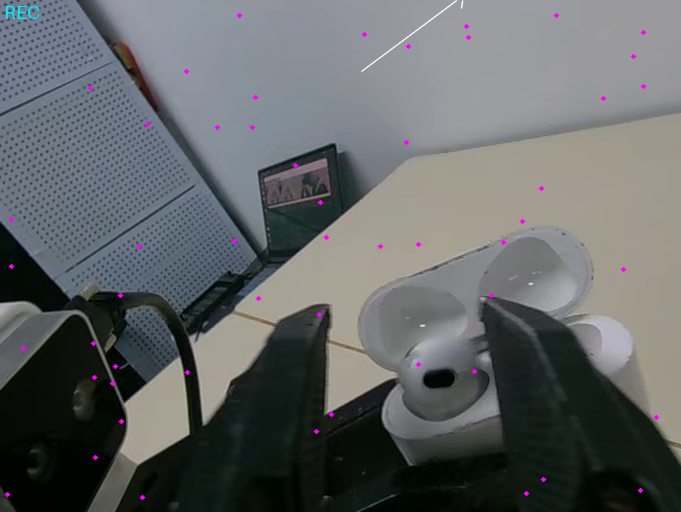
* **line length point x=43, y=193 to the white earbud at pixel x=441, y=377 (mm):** 1178
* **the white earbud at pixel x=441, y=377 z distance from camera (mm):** 98
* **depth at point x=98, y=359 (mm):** 126
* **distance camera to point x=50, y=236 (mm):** 1079
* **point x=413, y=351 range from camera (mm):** 104
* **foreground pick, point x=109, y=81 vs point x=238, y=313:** point x=238, y=313
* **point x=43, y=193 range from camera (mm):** 1072
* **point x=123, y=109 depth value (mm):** 1161
